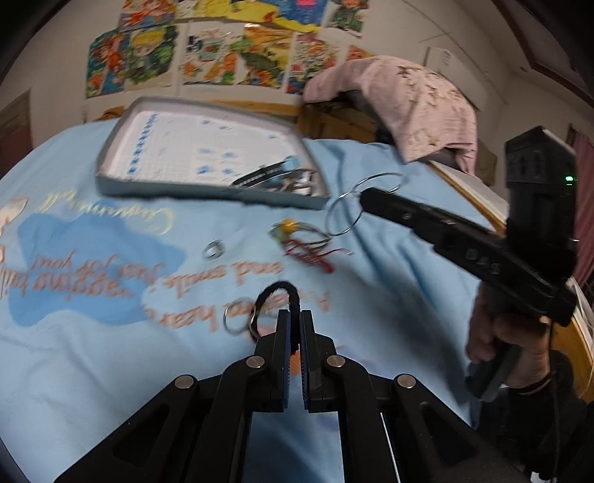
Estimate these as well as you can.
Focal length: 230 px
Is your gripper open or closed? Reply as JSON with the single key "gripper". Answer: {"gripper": "closed"}
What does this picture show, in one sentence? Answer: It shows a blue cloth-covered surface with a tray and several ring-like items, with my black gripper in front and a hand holding a second gripper device on the right.
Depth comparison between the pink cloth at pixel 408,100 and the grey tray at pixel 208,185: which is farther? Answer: The pink cloth.
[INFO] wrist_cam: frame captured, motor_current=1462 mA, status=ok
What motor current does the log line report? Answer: 1462 mA
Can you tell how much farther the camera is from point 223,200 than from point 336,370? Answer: Approximately 0.21 meters.
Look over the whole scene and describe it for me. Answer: A bed or table covered with a light blue printed cloth has a shallow grey tray on it, with several rings and bracelet-like loops lying around. My black jaws are at the bottom with a dark loop at their tips, and on the right a person's hand holds another black gripper device near a thin metal ring. Behind are colourful pictures on the wall and a pink patterned cloth draped over something.
